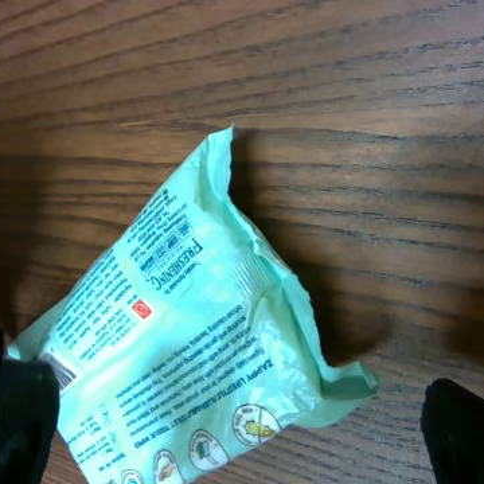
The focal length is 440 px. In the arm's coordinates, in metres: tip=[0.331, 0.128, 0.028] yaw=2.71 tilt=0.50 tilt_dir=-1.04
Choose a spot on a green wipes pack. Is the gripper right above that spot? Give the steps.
Green wipes pack: at (179, 343)
Where the gripper would land: (263, 375)
Offset right in the image ≈ -0.026 m
Offset up in the image ≈ 0.002 m
Image right, in the arm's axes = (cos(yaw), sin(yaw)) = (cos(2.71), sin(2.71)) = (-0.908, 0.418)
Image up, in the arm's axes = (-sin(yaw), cos(yaw)) = (-0.418, -0.908)
Move = offset right × image right + offset up × image up = -0.026 × (-0.908, 0.418) + 0.002 × (-0.418, -0.908) = (0.023, -0.013) m
New position = tip + move = (0.331, 0.128) + (0.023, -0.013) = (0.354, 0.115) m
Length of the move = √(0.023² + (-0.013)²) = 0.026 m
Lined up (within 0.02 m)? 0.026 ≥ 0.02, so no
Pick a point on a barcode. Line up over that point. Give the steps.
Barcode: at (50, 358)
Where the gripper would land: (263, 375)
Offset right in the image ≈ -0.080 m
Offset up in the image ≈ -0.014 m (as if seen from straight overhead; perspective puts the point's pixel above the landing spot)
Image right, in the arm's axes = (cos(yaw), sin(yaw)) = (cos(2.71), sin(2.71)) = (-0.908, 0.418)
Image up, in the arm's axes = (-sin(yaw), cos(yaw)) = (-0.418, -0.908)
Move = offset right × image right + offset up × image up = -0.080 × (-0.908, 0.418) + (-0.014) × (-0.418, -0.908) = (0.078, -0.021) m
New position = tip + move = (0.331, 0.128) + (0.078, -0.021) = (0.409, 0.107) m
Length of the move = √(0.078² + (-0.021)²) = 0.081 m
Lined up before moving (within 0.02 m)? 0.081 ≥ 0.02, so no
